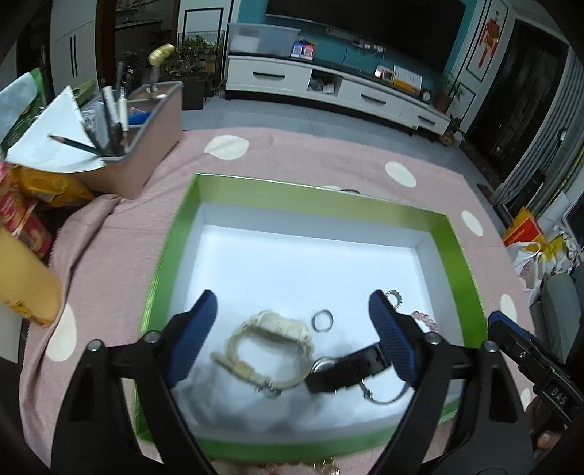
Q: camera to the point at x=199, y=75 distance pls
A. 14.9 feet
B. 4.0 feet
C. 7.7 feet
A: B
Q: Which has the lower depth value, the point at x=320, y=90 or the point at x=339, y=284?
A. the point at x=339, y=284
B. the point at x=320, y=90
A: A
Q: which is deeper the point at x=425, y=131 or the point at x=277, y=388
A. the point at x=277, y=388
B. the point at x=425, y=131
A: B
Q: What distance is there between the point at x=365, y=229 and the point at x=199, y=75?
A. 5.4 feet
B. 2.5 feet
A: A
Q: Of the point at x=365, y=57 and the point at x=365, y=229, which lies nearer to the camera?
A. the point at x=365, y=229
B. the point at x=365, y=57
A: A
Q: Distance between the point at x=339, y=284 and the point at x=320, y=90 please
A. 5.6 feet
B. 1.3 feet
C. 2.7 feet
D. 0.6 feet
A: A
